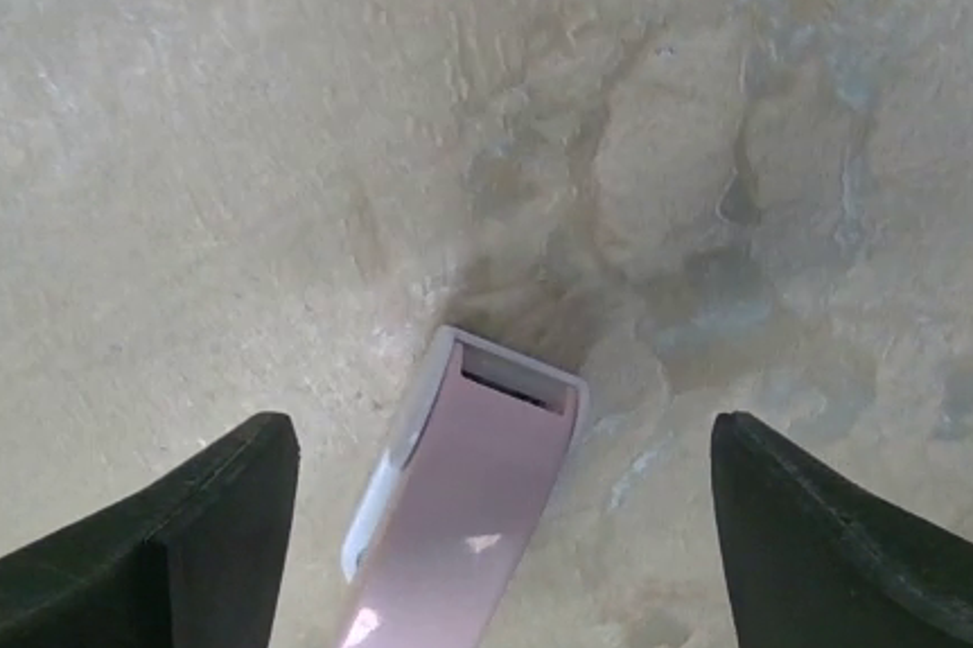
Straight-line range from the fingertips to the small pink stapler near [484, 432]: 0.8 cm.
